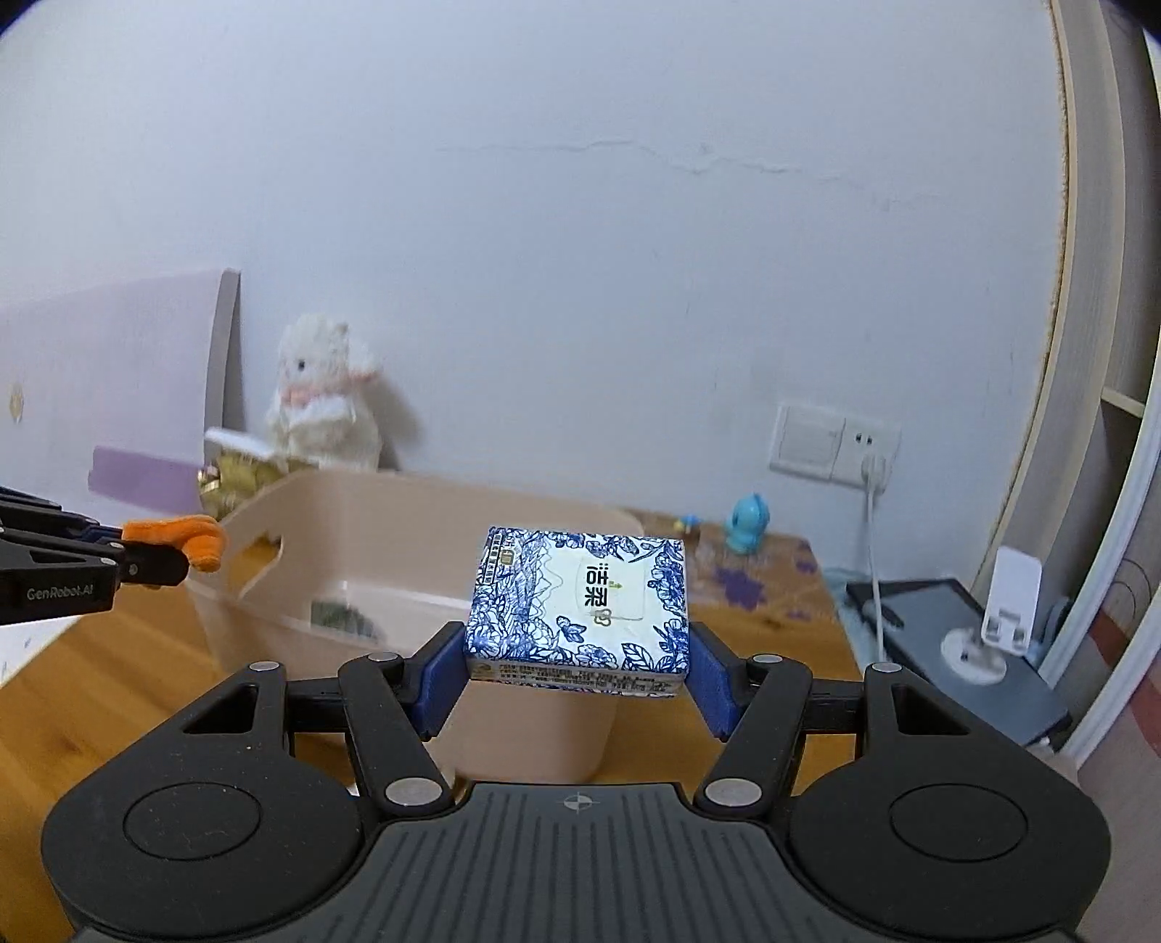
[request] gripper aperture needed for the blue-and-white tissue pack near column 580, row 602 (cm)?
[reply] It's about 5.4 cm across.
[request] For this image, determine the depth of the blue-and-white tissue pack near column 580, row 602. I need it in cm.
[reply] Approximately 13.4 cm.
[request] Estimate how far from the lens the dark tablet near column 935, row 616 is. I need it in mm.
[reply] Approximately 569 mm.
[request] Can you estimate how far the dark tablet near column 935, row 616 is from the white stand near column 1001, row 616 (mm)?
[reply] The distance is about 141 mm.
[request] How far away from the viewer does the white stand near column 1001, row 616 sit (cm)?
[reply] Somewhere near 43.0 cm.
